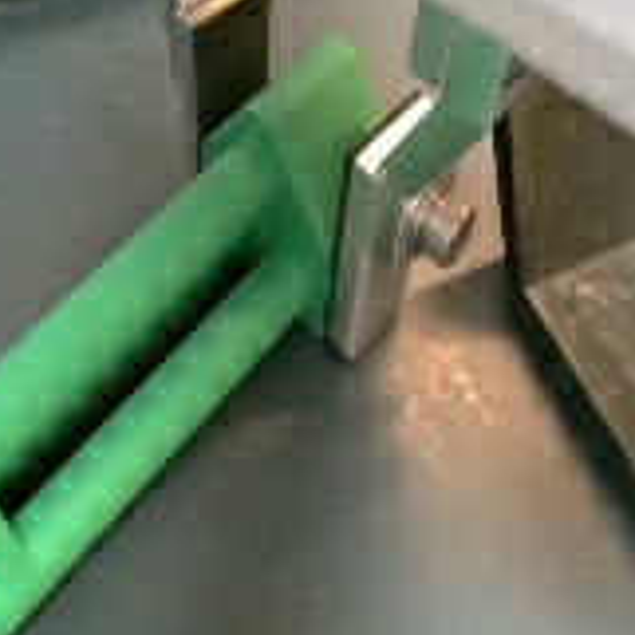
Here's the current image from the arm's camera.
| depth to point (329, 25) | 0.204 m |
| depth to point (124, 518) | 0.118 m |
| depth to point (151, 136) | 0.174 m |
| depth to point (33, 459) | 0.122 m |
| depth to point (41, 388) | 0.106 m |
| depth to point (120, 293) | 0.115 m |
